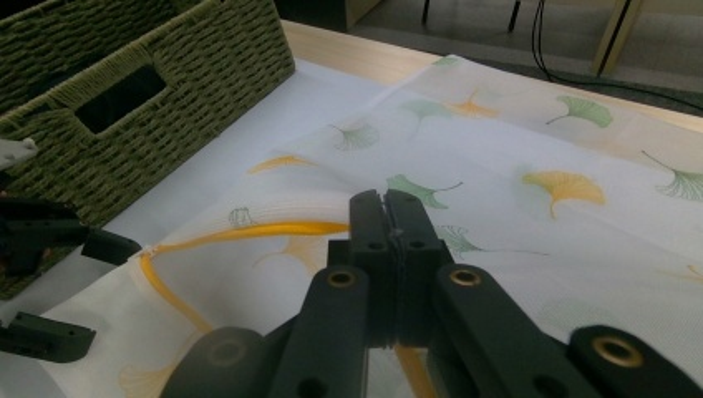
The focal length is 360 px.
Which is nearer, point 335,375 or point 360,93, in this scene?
point 335,375

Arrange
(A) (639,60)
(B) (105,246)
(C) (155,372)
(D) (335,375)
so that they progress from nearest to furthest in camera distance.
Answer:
1. (D) (335,375)
2. (C) (155,372)
3. (B) (105,246)
4. (A) (639,60)

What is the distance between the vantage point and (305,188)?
325mm

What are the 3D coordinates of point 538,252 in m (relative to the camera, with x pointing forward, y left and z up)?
(0.249, -0.130, -0.038)

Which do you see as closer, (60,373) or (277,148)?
(60,373)

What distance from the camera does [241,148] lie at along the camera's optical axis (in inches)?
15.17

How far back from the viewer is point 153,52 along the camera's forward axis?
0.327m

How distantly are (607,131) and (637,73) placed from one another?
130.2 cm

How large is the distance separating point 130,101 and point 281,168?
0.170 m

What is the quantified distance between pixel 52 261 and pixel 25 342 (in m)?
0.150

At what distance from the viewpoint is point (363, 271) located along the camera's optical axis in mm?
79

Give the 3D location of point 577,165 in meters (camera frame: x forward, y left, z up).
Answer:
(0.290, -0.184, 0.027)

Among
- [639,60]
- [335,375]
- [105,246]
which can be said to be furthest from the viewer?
[639,60]

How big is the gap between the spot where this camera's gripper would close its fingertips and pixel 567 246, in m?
0.198

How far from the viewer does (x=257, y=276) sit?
0.280 metres

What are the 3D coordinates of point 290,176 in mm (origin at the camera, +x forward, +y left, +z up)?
(339, 57, 21)

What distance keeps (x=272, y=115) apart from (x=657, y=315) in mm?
375

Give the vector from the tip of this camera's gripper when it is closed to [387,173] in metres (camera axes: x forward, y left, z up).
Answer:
(0.209, -0.023, 0.029)

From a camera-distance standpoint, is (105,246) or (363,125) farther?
(363,125)

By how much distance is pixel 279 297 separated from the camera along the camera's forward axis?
0.871 ft

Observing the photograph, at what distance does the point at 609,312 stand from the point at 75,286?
0.409 m

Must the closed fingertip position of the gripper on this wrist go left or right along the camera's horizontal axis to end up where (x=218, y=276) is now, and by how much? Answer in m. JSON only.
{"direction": "left", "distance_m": 0.115}

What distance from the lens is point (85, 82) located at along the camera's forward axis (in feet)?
0.972

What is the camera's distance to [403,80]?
405mm

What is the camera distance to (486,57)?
148.7 centimetres

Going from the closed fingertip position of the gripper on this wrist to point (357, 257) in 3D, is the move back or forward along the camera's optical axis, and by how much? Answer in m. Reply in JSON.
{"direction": "back", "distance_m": 0.033}
